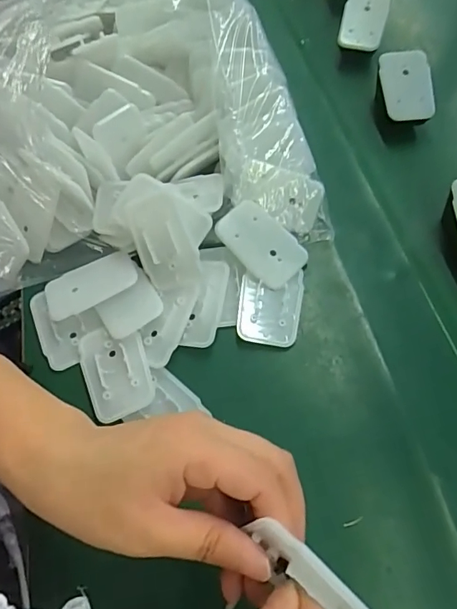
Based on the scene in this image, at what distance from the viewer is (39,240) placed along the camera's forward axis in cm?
37.2

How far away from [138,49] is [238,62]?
0.090 metres

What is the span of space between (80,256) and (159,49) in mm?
185

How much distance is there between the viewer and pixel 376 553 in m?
0.269

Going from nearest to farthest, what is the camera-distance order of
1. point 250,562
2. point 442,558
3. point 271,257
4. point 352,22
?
point 250,562, point 442,558, point 271,257, point 352,22

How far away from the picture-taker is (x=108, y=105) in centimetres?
38.1

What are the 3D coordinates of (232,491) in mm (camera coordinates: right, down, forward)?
(2, 80, 202)

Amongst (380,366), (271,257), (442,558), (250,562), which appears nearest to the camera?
(250,562)

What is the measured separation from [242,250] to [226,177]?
0.187 feet

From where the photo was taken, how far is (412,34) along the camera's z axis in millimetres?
484

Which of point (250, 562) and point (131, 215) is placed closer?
point (250, 562)

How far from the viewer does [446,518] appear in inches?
10.64

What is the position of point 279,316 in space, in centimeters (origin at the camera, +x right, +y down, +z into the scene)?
(3.7, 0.8, 33.7)

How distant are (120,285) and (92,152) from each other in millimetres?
107

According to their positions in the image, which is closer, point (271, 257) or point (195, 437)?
point (195, 437)

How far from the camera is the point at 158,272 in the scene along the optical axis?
1.123 feet

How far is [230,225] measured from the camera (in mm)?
351

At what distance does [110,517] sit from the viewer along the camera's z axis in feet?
0.641

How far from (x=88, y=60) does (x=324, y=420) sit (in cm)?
33.5

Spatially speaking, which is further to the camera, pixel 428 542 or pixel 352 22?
pixel 352 22

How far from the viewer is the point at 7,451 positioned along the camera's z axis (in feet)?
0.703

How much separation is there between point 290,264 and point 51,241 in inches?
7.44

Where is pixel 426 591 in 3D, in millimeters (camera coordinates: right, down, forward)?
(107, 155, 257)
